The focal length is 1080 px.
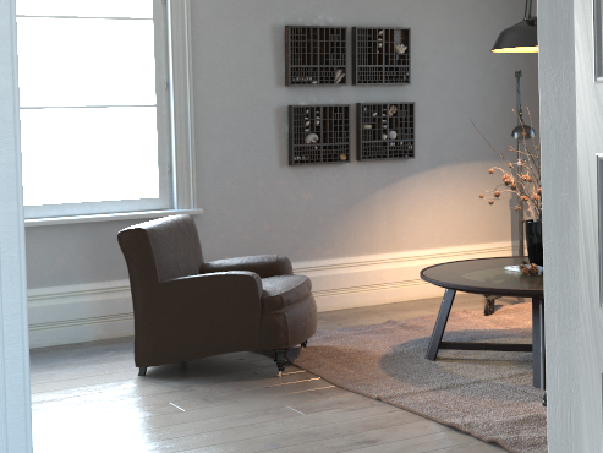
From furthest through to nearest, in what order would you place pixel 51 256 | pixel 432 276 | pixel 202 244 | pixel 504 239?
pixel 504 239, pixel 202 244, pixel 51 256, pixel 432 276

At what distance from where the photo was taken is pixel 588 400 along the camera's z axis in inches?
104

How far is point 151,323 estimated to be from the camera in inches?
226

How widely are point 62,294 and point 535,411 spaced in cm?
316

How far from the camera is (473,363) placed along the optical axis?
5.82m

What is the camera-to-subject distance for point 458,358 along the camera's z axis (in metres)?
5.96

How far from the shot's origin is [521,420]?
463 cm

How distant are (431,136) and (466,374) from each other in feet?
9.28

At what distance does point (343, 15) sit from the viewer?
24.9 feet

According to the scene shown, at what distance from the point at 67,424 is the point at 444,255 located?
3.88 meters

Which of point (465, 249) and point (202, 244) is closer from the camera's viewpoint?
point (202, 244)

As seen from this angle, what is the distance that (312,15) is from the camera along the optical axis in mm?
7466

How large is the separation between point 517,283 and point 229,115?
103 inches

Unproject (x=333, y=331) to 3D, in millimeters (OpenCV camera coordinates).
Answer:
(195, 634, 6674)

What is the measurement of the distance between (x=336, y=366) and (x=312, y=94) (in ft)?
7.74

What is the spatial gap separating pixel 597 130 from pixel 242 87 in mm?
4913

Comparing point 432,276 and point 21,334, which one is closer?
point 21,334

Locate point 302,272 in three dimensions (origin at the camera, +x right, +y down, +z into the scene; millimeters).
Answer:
(9, 314, 7544)

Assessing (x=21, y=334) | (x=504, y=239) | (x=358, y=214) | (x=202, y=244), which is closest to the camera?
(x=21, y=334)

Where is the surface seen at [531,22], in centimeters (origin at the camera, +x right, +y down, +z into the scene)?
(119, -105, 554)

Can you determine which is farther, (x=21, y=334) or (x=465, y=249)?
(x=465, y=249)

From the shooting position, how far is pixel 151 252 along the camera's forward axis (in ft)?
18.7

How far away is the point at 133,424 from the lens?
488cm
